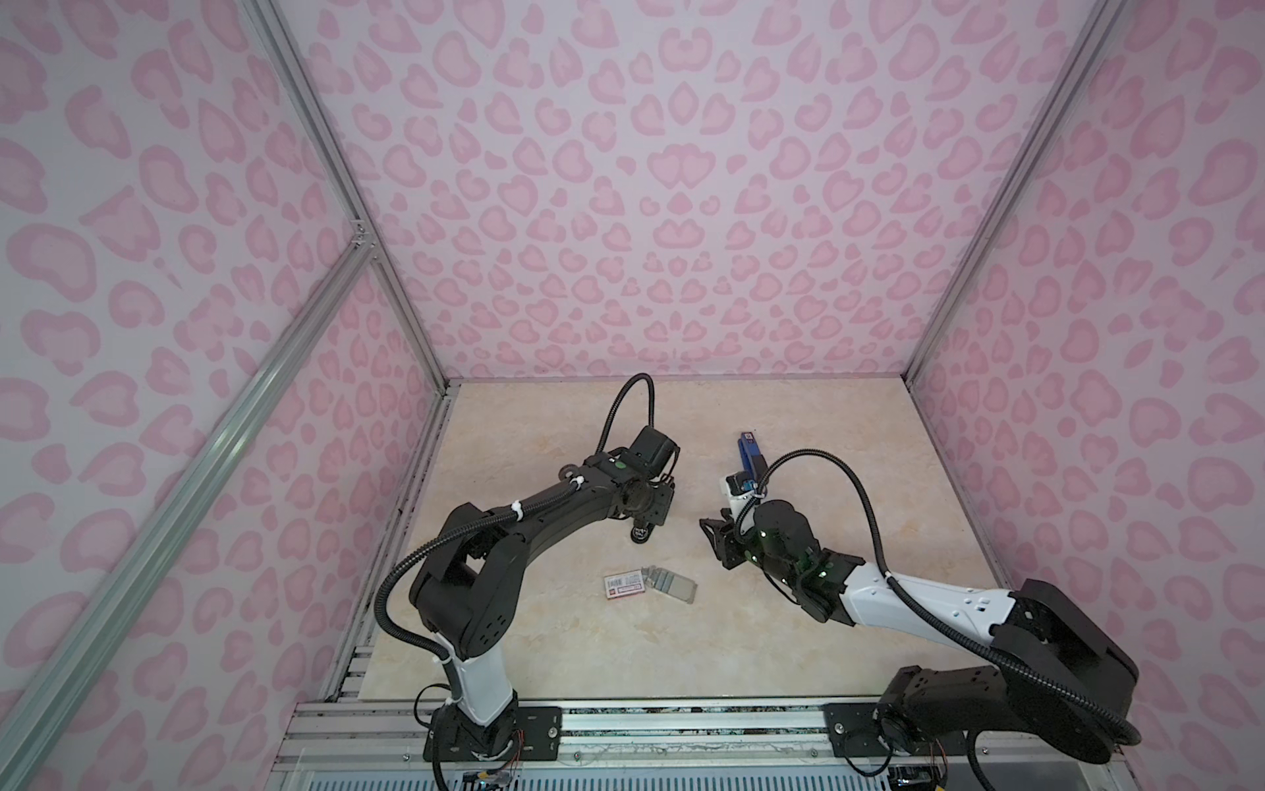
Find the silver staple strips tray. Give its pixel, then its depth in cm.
(669, 583), 90.0 cm
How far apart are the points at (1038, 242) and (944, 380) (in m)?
0.360
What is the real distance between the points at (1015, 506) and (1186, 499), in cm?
29.8
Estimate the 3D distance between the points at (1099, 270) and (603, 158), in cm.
82.1
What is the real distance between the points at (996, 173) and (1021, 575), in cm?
74.6
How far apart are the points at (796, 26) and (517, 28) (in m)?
0.420
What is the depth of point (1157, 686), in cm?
68.3
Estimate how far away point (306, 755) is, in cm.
72.8
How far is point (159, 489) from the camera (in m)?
0.566
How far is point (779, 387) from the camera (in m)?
1.227
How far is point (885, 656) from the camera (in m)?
0.824
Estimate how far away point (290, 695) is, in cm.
76.4
